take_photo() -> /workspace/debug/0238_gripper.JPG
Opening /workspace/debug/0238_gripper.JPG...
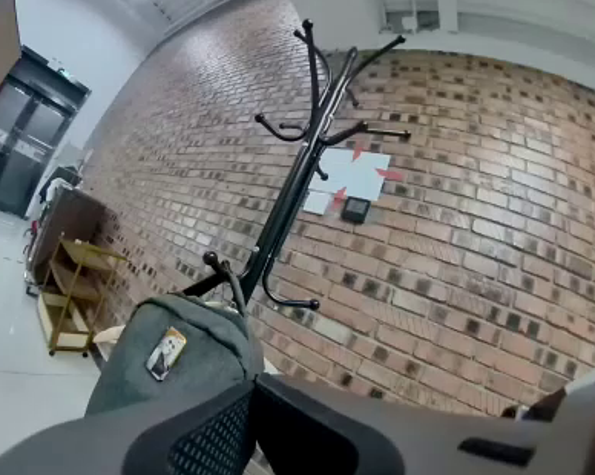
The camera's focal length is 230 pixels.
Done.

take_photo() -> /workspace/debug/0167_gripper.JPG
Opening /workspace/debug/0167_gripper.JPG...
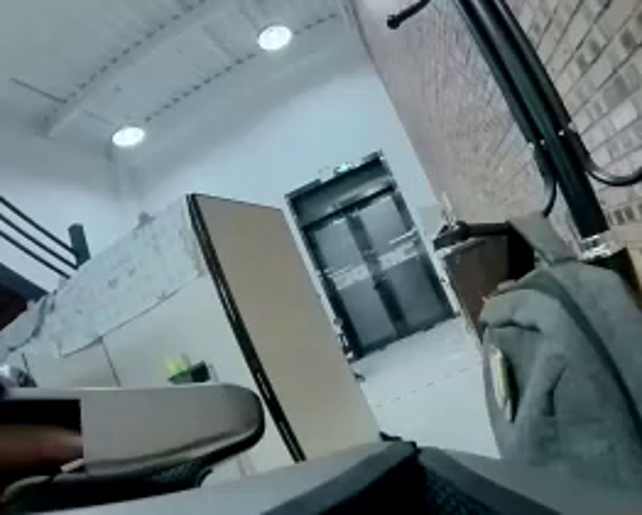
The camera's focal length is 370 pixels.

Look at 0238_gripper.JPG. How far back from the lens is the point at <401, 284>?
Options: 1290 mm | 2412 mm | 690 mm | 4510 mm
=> 690 mm
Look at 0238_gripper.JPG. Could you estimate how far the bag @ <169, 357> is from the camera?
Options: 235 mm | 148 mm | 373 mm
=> 235 mm
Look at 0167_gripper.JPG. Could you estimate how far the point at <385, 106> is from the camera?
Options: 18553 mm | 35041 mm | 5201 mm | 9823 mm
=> 5201 mm
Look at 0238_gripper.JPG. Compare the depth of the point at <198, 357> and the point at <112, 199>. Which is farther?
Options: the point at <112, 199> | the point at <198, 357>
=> the point at <112, 199>
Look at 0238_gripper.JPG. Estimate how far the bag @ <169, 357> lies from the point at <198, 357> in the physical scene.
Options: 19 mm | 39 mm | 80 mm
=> 39 mm
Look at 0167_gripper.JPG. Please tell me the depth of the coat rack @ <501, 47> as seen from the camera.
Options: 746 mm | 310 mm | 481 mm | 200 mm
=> 310 mm
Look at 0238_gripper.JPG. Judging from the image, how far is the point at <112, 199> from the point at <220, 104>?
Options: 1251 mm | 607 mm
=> 1251 mm
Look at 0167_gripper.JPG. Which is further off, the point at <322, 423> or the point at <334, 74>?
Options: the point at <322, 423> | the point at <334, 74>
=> the point at <334, 74>
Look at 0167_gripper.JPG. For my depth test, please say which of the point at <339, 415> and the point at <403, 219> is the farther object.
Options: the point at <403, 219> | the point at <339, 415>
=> the point at <403, 219>
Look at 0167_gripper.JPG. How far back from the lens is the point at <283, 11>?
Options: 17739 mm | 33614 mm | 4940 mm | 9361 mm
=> 4940 mm
